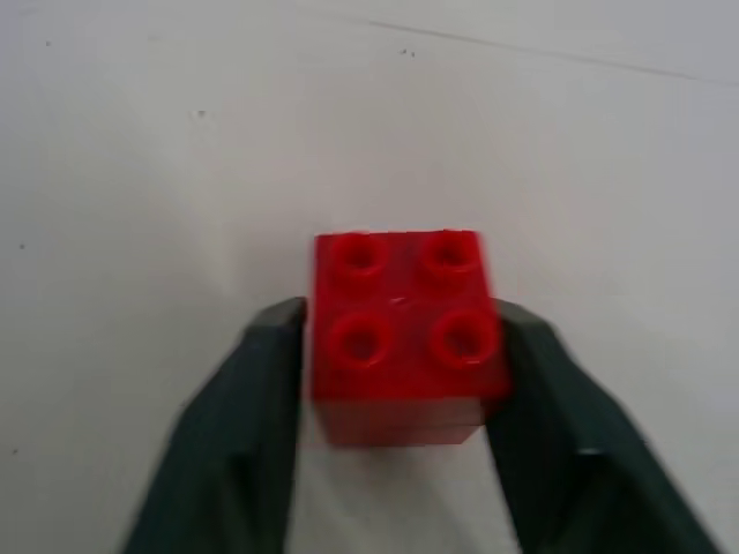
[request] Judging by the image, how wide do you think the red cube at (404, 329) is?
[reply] 32 mm
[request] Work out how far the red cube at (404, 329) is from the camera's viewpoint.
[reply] 78 mm
